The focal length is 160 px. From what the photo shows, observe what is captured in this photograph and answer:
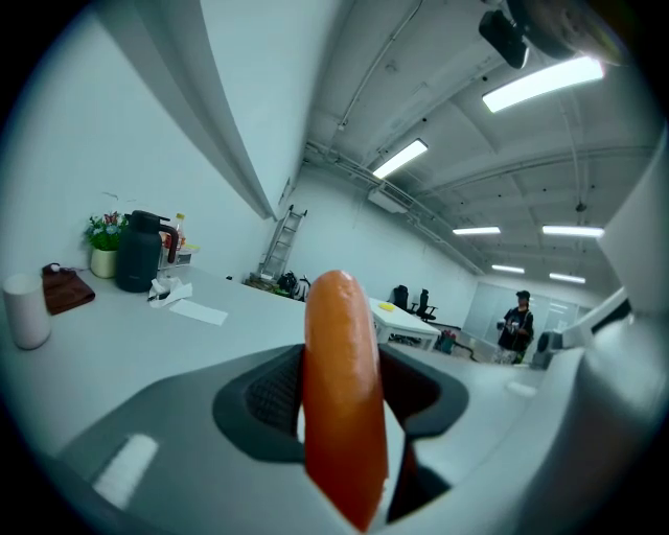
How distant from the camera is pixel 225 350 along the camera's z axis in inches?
10.68

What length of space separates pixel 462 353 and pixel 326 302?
14.400ft

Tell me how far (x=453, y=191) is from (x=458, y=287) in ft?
13.364

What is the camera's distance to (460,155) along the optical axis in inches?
75.01

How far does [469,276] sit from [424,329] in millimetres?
6779

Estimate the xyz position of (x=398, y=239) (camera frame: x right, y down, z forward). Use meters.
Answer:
(1.771, -0.782, 4.328)

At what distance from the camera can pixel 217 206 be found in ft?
3.087

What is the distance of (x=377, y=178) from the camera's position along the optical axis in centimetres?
324.4

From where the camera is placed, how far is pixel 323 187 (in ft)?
11.711

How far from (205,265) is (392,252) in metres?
4.183

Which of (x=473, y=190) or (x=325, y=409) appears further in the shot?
(x=473, y=190)

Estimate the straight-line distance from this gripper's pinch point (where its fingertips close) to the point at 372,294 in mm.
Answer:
4256

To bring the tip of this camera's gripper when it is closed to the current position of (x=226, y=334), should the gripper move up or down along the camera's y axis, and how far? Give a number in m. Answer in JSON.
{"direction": "down", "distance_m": 0.113}

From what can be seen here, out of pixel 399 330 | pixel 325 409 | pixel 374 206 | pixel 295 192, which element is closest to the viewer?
pixel 325 409

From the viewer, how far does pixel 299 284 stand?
2.966 metres

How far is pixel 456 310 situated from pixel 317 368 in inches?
294.48

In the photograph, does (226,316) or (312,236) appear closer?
(226,316)

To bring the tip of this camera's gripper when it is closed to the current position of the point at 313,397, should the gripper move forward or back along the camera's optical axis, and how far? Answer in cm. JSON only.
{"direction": "back", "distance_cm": 4.3}

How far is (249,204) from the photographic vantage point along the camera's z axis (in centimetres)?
154.3

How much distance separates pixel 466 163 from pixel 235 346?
361.7cm

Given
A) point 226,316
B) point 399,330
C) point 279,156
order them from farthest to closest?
point 279,156 → point 399,330 → point 226,316

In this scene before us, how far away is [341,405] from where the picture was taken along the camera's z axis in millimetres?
59

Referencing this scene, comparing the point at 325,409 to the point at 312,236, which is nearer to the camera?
the point at 325,409

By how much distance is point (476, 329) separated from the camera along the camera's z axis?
4.767 m

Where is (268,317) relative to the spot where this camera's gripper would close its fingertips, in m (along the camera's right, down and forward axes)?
(-0.245, 0.120, 0.394)

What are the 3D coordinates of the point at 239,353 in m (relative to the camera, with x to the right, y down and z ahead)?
(-0.210, 0.188, 0.284)

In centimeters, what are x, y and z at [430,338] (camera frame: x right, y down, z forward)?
(73.2, 56.1, 107.6)
